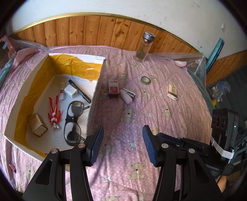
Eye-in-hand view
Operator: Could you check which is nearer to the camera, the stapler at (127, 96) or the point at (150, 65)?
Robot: The stapler at (127, 96) is the nearer one.
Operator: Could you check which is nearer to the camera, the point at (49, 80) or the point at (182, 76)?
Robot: The point at (49, 80) is the nearer one.
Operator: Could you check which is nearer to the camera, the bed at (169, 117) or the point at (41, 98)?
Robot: The point at (41, 98) is the nearer one.
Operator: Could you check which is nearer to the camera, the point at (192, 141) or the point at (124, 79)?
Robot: The point at (192, 141) is the nearer one.
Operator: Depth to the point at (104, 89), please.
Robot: Approximately 35.6 cm.
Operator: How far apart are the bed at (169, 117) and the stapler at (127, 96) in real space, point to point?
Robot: approx 20.1 cm
